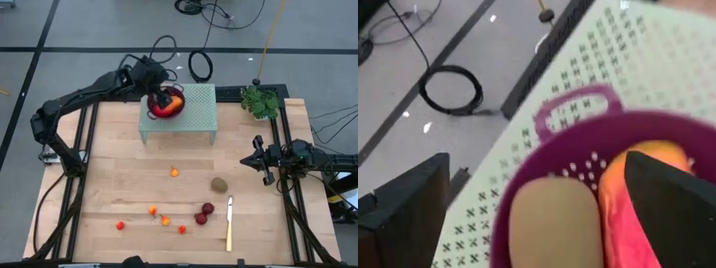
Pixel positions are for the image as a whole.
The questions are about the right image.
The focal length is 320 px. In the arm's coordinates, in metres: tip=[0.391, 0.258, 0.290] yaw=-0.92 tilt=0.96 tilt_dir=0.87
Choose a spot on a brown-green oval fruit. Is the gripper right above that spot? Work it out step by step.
Brown-green oval fruit: pixel (551, 224)
Where the gripper would land: (563, 208)
Gap right in the image ≈ -0.006 m
Gap up in the image ≈ -0.007 m
Image right, in the arm's axes = (cos(yaw), sin(yaw)) = (cos(-0.92), sin(-0.92)) = (0.606, -0.796)
Image up, in the arm's axes = (-sin(yaw), cos(yaw)) = (0.796, 0.606)
Move = gap right × image right + gap up × image up = -0.006 × (0.606, -0.796) + (-0.007) × (0.796, 0.606) = (-0.009, 0.001) m
Target = tip + move = (0.391, 0.258) + (-0.009, 0.001) = (0.382, 0.259) m
Distance to move = √((-0.009)² + 0.001²) = 0.009 m
Lined up (within 0.02 m)? 0.009 < 0.02, so yes
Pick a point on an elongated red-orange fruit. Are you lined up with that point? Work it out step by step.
Elongated red-orange fruit: pixel (626, 229)
Where the gripper would land: (563, 208)
Gap right in the image ≈ 0.029 m
Gap up in the image ≈ -0.010 m
Image right, in the arm's axes = (cos(yaw), sin(yaw)) = (cos(-0.92), sin(-0.92)) = (0.606, -0.796)
Image up, in the arm's axes = (-sin(yaw), cos(yaw)) = (0.796, 0.606)
Move = gap right × image right + gap up × image up = 0.029 × (0.606, -0.796) + (-0.010) × (0.796, 0.606) = (0.010, -0.029) m
Target = tip + move = (0.391, 0.258) + (0.010, -0.029) = (0.401, 0.229) m
Distance to move = √(0.010² + (-0.029)²) = 0.031 m
Lined up (within 0.02 m)? 0.031 ≥ 0.02, so no
